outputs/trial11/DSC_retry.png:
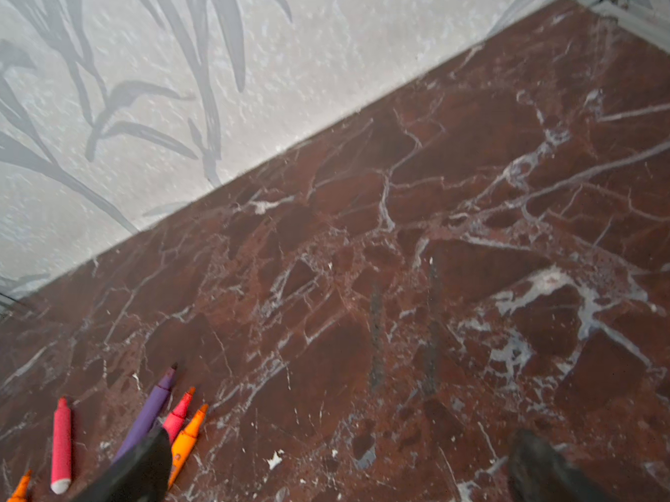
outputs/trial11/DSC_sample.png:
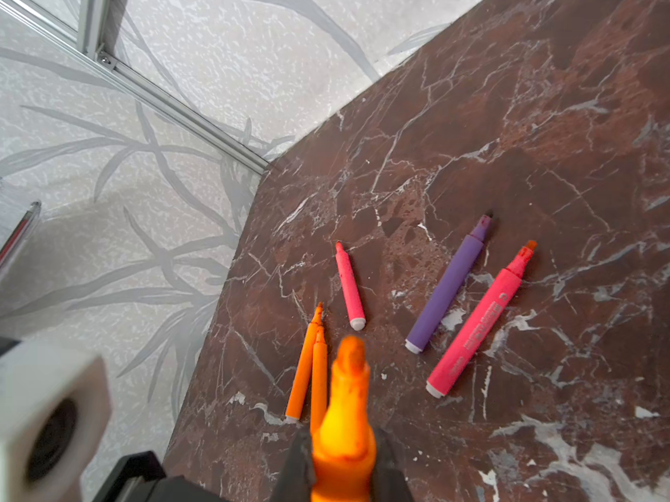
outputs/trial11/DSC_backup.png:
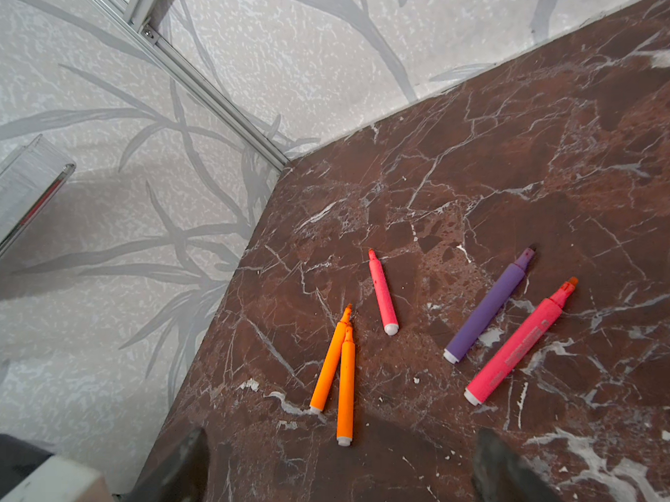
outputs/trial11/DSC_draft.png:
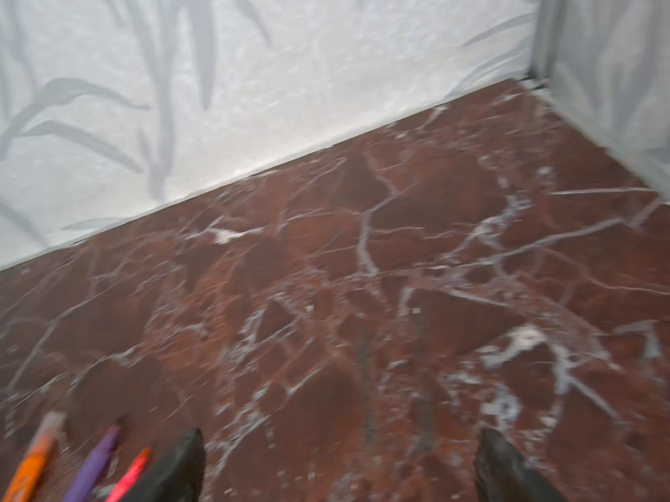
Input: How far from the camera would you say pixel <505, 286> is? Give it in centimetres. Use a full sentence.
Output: The camera sees pixel <505, 286> at a depth of 29.3 centimetres.
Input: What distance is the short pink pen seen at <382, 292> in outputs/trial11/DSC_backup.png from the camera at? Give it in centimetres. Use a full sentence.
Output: Judging by eye, the short pink pen seen at <382, 292> in outputs/trial11/DSC_backup.png is 38.7 centimetres from the camera.
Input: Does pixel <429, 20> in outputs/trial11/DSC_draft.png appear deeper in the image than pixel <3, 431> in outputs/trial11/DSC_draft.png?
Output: Yes.
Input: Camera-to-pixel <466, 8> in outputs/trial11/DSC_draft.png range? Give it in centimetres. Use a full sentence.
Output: The distance between the lens and pixel <466, 8> in outputs/trial11/DSC_draft.png is 44.0 centimetres.
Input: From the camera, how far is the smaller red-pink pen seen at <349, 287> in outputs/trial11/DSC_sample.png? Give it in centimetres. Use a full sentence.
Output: Judging by eye, the smaller red-pink pen seen at <349, 287> in outputs/trial11/DSC_sample.png is 36.0 centimetres from the camera.
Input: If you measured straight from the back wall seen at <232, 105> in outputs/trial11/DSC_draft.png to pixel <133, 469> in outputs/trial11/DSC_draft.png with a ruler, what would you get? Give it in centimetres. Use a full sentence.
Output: The direct distance between the back wall seen at <232, 105> in outputs/trial11/DSC_draft.png and pixel <133, 469> in outputs/trial11/DSC_draft.png works out to 40.2 centimetres.
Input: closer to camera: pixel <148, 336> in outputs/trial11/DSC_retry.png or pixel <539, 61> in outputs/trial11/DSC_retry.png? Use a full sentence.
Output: Between pixel <539, 61> in outputs/trial11/DSC_retry.png and pixel <148, 336> in outputs/trial11/DSC_retry.png, the nearer to the camera turns out to be pixel <539, 61> in outputs/trial11/DSC_retry.png.
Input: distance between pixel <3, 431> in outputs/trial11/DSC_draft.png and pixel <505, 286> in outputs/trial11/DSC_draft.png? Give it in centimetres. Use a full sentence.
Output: Between pixel <3, 431> in outputs/trial11/DSC_draft.png and pixel <505, 286> in outputs/trial11/DSC_draft.png, the distance is 50.6 centimetres.
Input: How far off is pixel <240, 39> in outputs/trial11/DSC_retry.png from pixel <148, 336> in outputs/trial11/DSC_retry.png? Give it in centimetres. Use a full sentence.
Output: Measured point to point, pixel <148, 336> in outputs/trial11/DSC_retry.png and pixel <240, 39> in outputs/trial11/DSC_retry.png are 38.0 centimetres apart.
